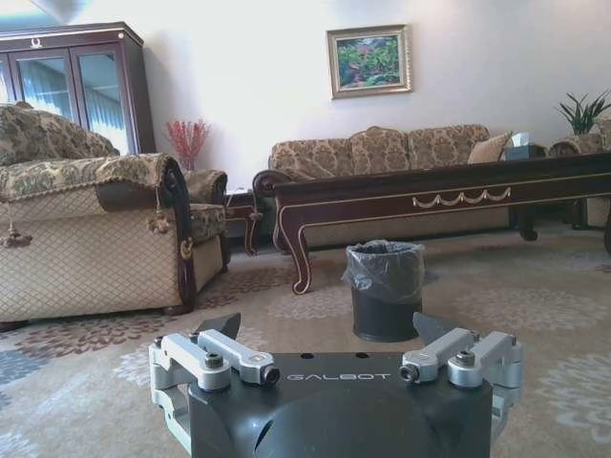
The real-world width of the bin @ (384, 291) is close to 20 cm.
